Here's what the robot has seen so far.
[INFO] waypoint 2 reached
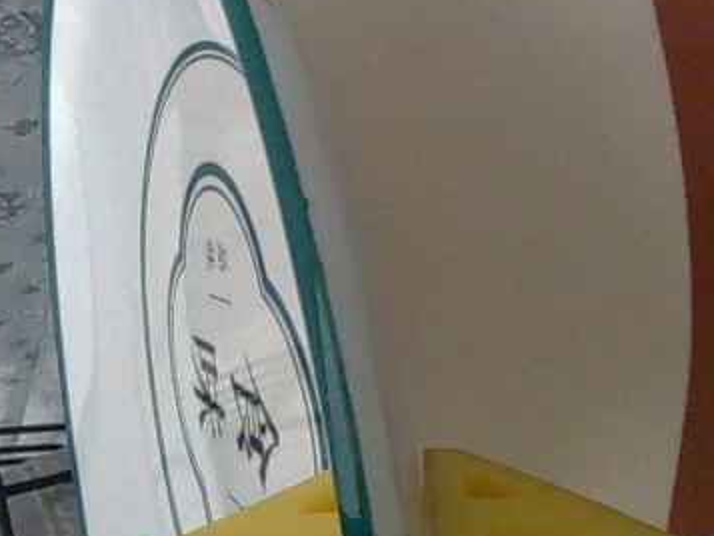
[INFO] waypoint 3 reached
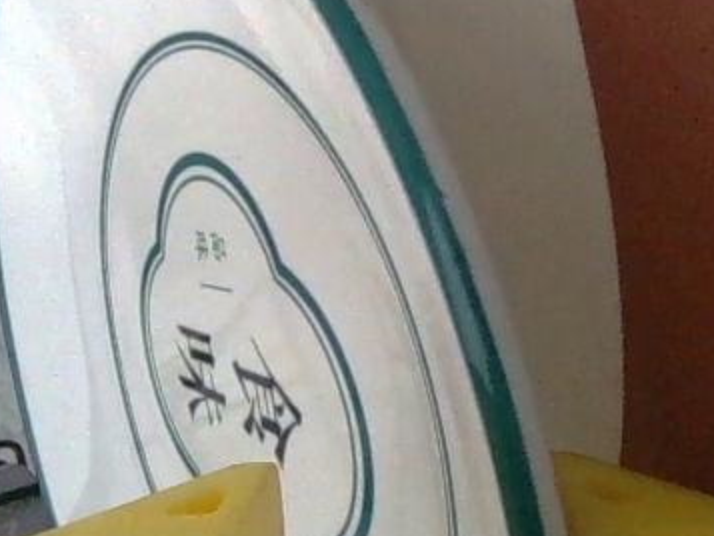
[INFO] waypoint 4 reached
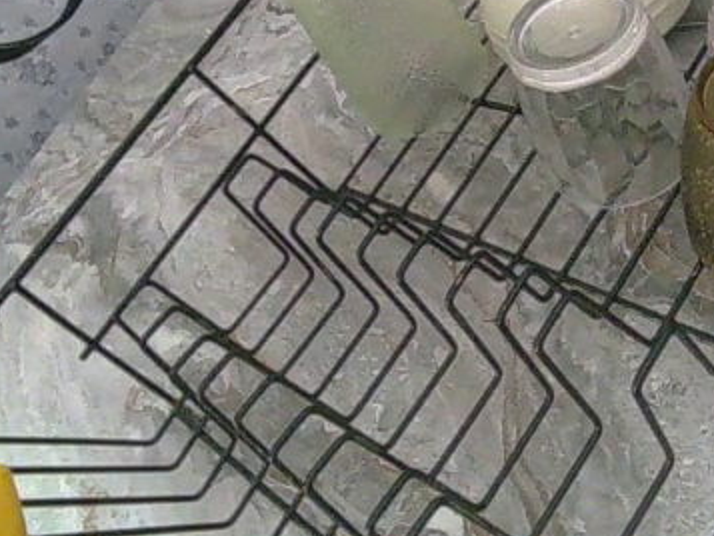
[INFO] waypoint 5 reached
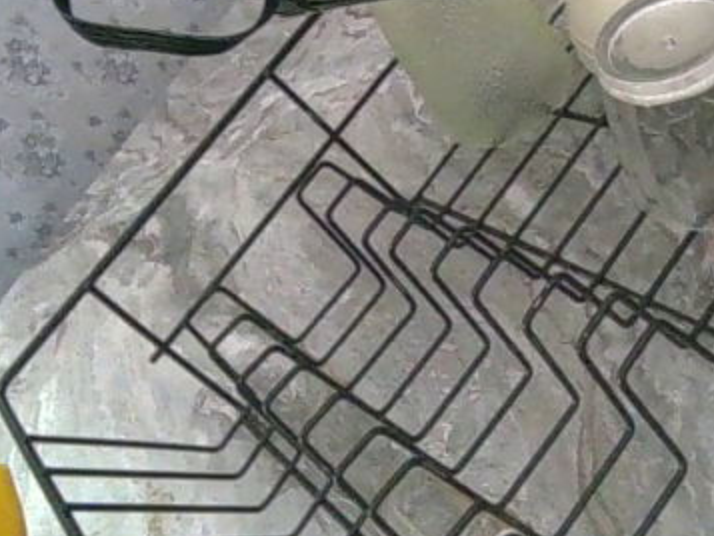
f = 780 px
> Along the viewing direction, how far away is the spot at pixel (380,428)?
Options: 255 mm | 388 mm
388 mm
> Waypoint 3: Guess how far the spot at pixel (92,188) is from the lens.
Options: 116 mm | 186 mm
186 mm
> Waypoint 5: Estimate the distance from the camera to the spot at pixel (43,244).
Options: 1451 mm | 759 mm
759 mm
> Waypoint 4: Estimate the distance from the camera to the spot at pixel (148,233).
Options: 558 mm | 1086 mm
558 mm
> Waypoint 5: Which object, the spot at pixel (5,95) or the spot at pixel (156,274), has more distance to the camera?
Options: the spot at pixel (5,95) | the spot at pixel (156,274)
the spot at pixel (5,95)
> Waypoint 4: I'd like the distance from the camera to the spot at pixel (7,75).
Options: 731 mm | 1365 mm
731 mm
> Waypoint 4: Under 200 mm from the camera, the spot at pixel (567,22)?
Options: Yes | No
No
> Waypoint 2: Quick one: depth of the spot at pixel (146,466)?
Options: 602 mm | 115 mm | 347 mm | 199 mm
199 mm
